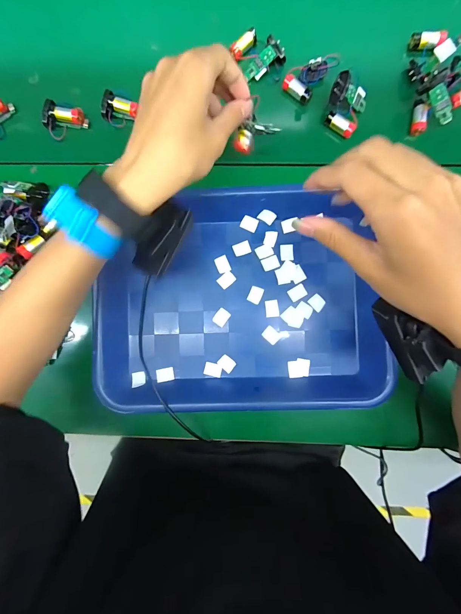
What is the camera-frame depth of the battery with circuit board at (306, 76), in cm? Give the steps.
Opposite edges: (334, 54), (297, 101)
Actual size across the line of sight ≈ 7.3 cm
Size in the image = √((334 - 297)² + (101 - 54)²) = 60 px
Focal length ≈ 290 px
Depth = focal length × actual size / size in the image = 290 × 7.3 / 60 = 35.3 cm
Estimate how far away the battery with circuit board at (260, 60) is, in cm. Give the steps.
Opposite edges: (244, 33), (268, 71)
Actual size across the line of sight ≈ 5.6 cm
Size in the image = √((268 - 244)² + (71 - 33)²) = 45 px
Depth = focal length × actual size / size in the image = 290 × 5.6 / 45 = 36.1 cm
